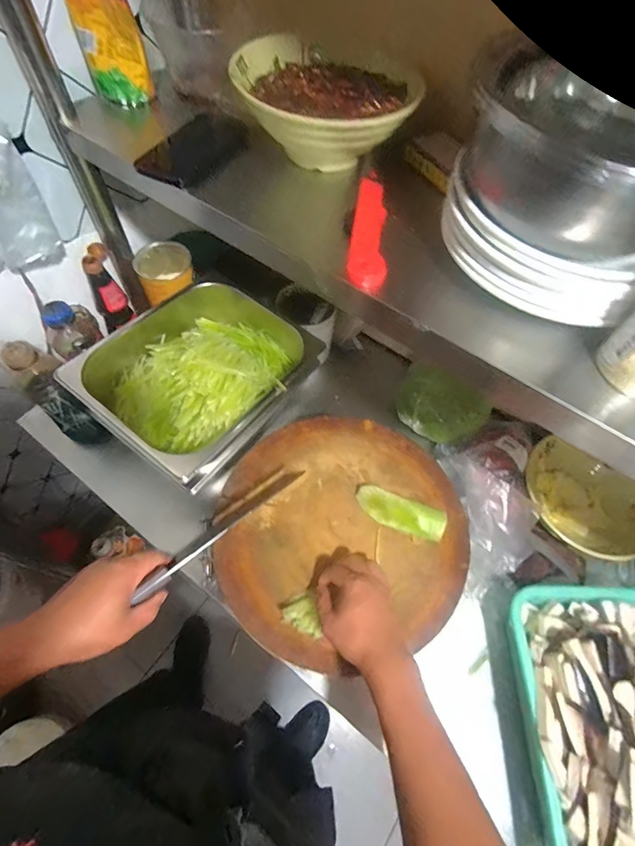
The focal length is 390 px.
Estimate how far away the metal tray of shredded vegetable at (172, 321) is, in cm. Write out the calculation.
Edge pixels: (251, 297), (126, 446)
Physical size ≈ 32.4 cm
Size in the image = √((251 − 126)² + (446 − 297)²) = 194 px
Distance from the camera = focal length × physical size / size in the image = 390 × 32.4 / 194 = 65.1 cm
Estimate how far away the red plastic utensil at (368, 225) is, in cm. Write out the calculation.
Edge pixels: (371, 170), (371, 295)
Physical size ≈ 13.3 cm
Size in the image = 295 − 170 = 125 px
Distance from the camera = focal length × physical size / size in the image = 390 × 13.3 / 125 = 41.5 cm
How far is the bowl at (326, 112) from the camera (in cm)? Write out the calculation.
Edge pixels: (233, 84), (425, 84)
Physical size ≈ 22.5 cm
Size in the image = 425 − 233 = 192 px
Distance from the camera = focal length × physical size / size in the image = 390 × 22.5 / 192 = 45.7 cm
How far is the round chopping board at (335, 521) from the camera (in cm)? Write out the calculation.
Edge pixels: (211, 551), (470, 551)
Physical size ≈ 37.7 cm
Size in the image = 470 − 211 = 259 px
Distance from the camera = focal length × physical size / size in the image = 390 × 37.7 / 259 = 56.8 cm
